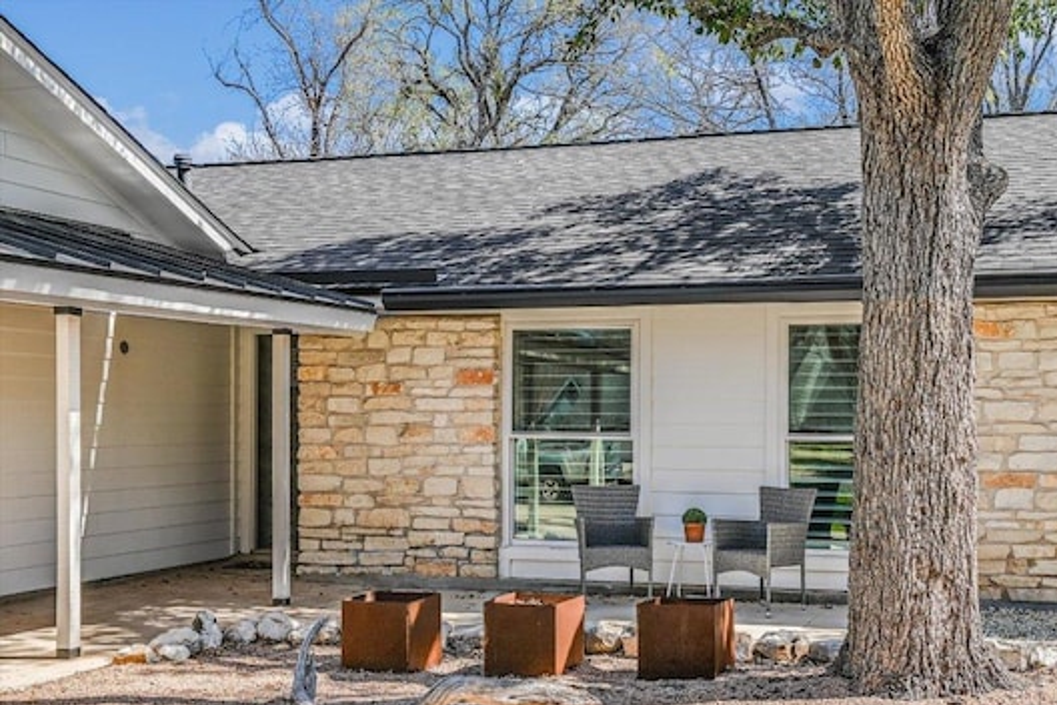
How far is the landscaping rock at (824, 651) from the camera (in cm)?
696.5
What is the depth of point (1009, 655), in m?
6.641
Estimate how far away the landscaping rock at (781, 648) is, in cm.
701.6
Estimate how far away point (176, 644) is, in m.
7.238
